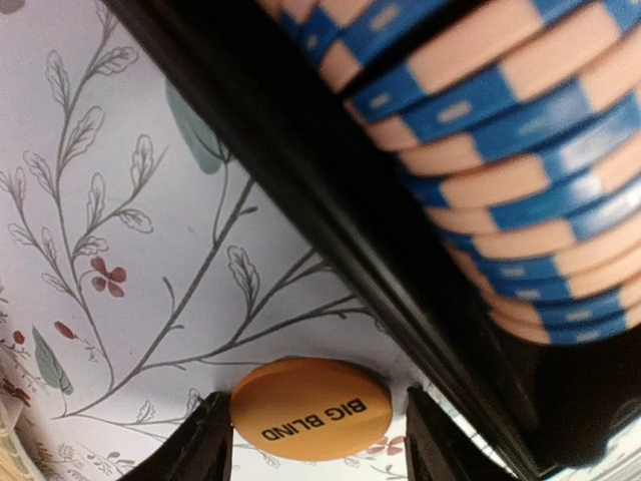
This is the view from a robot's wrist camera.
Question: How far away does the case wall at (332,199) sit from the point where this was shot in m?
Answer: 0.035 m

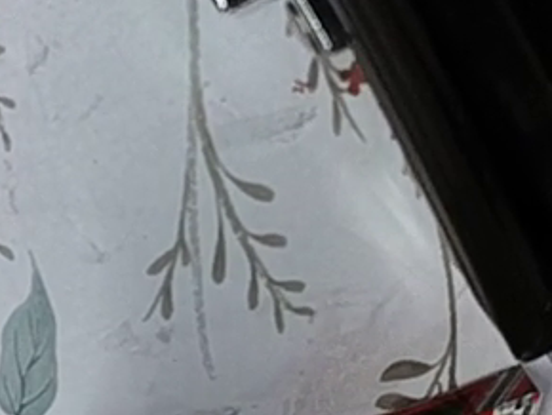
Question: How far away does point (149,122) sit from the point where this was shot in m?
Answer: 0.084 m

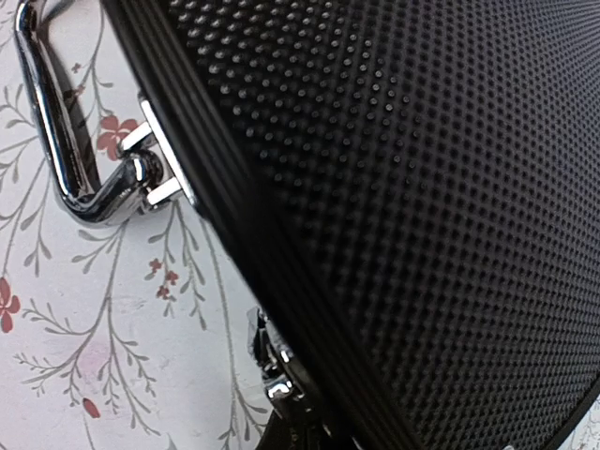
Question: How far away does point (278,412) sit from the point where this was shot in m?
Answer: 0.070 m

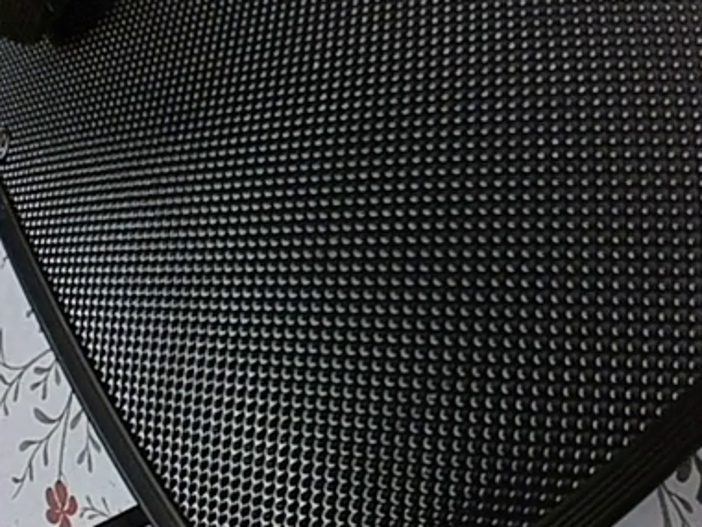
Question: How far away does point (678,278) sit from the point where this was shot in m?
Answer: 0.078 m

